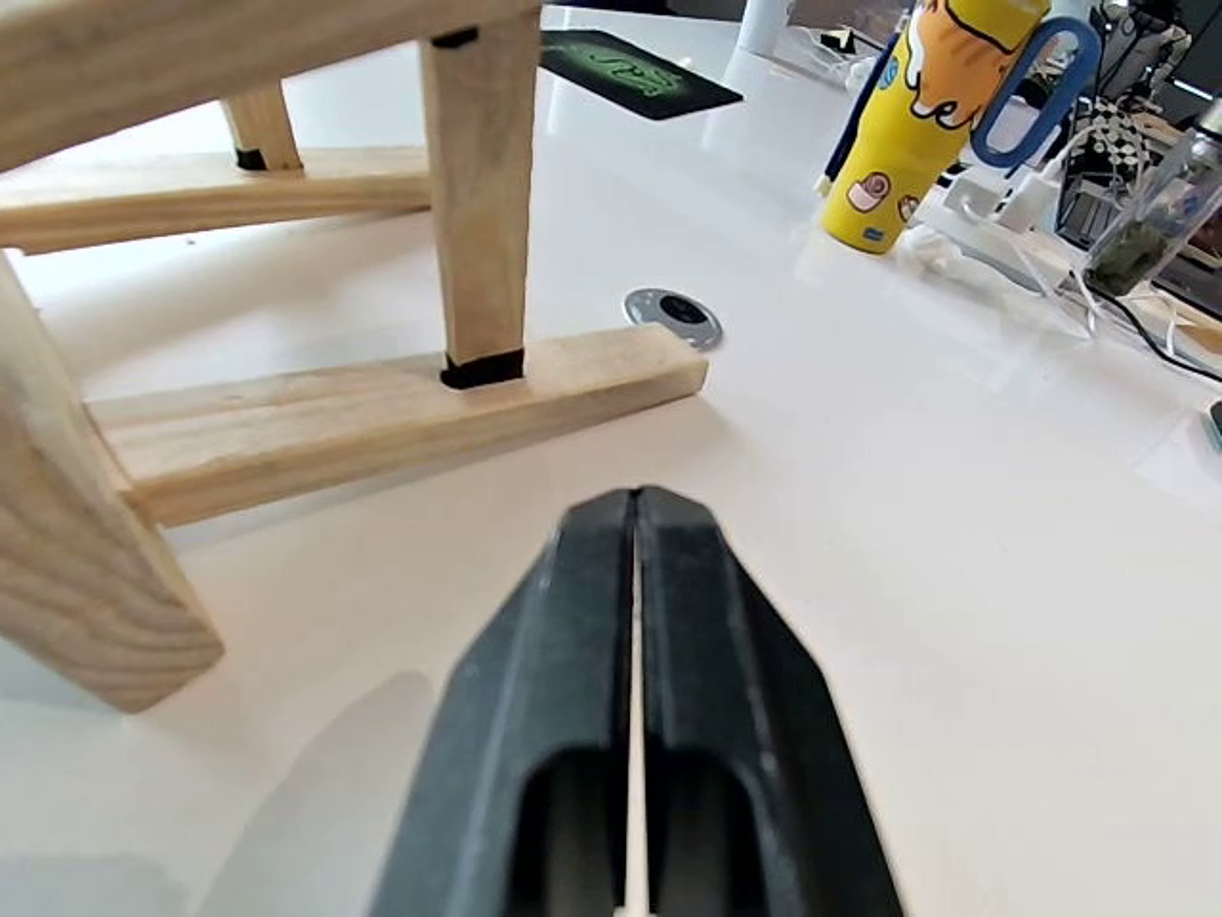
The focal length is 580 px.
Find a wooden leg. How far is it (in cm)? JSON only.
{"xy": [478, 67], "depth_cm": 13.8}
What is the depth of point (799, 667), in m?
0.065
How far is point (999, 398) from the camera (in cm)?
37.5
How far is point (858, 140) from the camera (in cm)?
46.8
